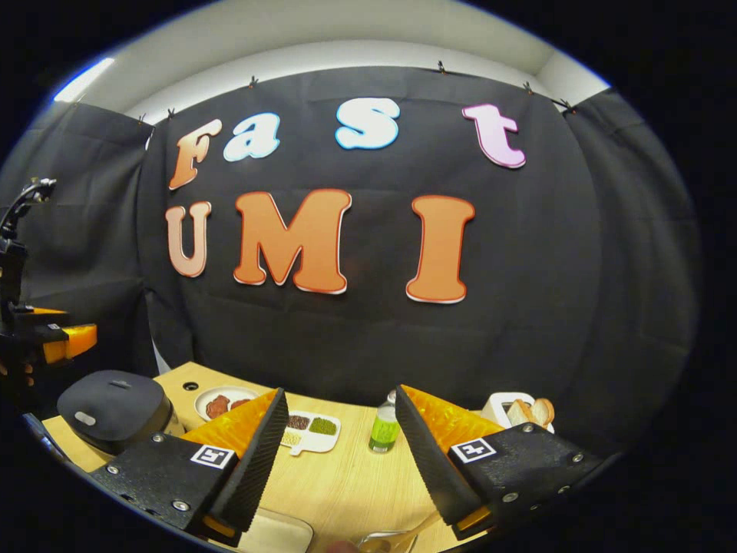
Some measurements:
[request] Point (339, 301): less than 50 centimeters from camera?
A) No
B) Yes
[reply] A
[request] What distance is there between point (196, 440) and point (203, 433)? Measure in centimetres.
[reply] 0.7 centimeters
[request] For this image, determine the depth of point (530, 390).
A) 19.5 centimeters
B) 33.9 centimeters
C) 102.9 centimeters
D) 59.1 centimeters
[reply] D
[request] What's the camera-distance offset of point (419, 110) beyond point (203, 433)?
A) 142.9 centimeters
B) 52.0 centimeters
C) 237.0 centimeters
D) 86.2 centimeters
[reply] B
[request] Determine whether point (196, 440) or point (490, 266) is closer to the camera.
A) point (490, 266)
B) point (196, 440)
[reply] B
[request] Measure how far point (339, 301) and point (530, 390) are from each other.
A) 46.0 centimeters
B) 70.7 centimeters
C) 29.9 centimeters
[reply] B
